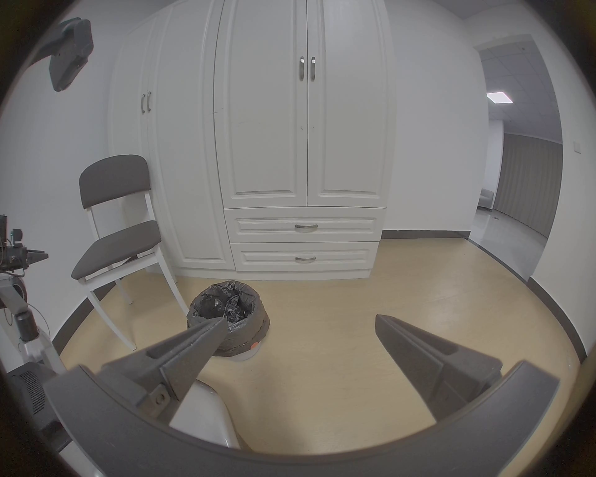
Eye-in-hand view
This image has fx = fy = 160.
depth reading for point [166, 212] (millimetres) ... 719
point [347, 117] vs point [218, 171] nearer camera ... point [347, 117]
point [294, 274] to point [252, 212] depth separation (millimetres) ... 169
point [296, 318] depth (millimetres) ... 699
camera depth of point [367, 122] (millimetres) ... 556
